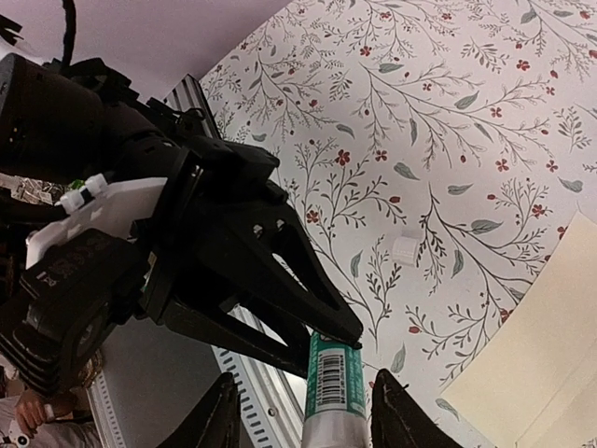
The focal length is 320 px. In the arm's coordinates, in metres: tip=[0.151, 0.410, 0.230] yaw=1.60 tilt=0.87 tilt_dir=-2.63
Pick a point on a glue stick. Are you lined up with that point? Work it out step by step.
Glue stick: pixel (334, 410)
Going straight down, the gripper lands at: (328, 375)
Error right in the image ≈ 0.007 m
Error up in the image ≈ -0.011 m
Image right, in the arm's axes = (cos(yaw), sin(yaw)) = (cos(1.60), sin(1.60)) = (-0.029, 1.000)
Image up, in the arm's axes = (-sin(yaw), cos(yaw)) = (-1.000, -0.029)
Move = error right × image right + error up × image up = 0.007 × (-0.029, 1.000) + (-0.011) × (-1.000, -0.029) = (0.011, 0.007) m
Goal = tip + move = (0.151, 0.410) + (0.011, 0.007) = (0.162, 0.417) m
Distance to move = √(0.011² + 0.007²) = 0.013 m
Lined up (within 0.02 m)? 0.013 < 0.02, so yes
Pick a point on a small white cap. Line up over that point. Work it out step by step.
Small white cap: pixel (405, 246)
Going straight down, the gripper lands at: (328, 375)
Error right in the image ≈ 0.000 m
Error up in the image ≈ 0.084 m
Image right, in the arm's axes = (cos(yaw), sin(yaw)) = (cos(1.60), sin(1.60)) = (-0.029, 1.000)
Image up, in the arm's axes = (-sin(yaw), cos(yaw)) = (-1.000, -0.029)
Move = error right × image right + error up × image up = 0.000 × (-0.029, 1.000) + 0.084 × (-1.000, -0.029) = (-0.084, -0.002) m
Goal = tip + move = (0.151, 0.410) + (-0.084, -0.002) = (0.067, 0.408) m
Distance to move = √((-0.084)² + (-0.002)²) = 0.084 m
Lined up already (within 0.02 m)? 0.084 ≥ 0.02, so no
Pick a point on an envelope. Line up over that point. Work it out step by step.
Envelope: pixel (527, 392)
Going straight down, the gripper lands at: (328, 375)
Error right in the image ≈ 0.108 m
Error up in the image ≈ -0.067 m
Image right, in the arm's axes = (cos(yaw), sin(yaw)) = (cos(1.60), sin(1.60)) = (-0.029, 1.000)
Image up, in the arm's axes = (-sin(yaw), cos(yaw)) = (-1.000, -0.029)
Move = error right × image right + error up × image up = 0.108 × (-0.029, 1.000) + (-0.067) × (-1.000, -0.029) = (0.064, 0.110) m
Goal = tip + move = (0.151, 0.410) + (0.064, 0.110) = (0.215, 0.520) m
Distance to move = √(0.064² + 0.110²) = 0.127 m
Lined up already (within 0.02 m)? 0.127 ≥ 0.02, so no
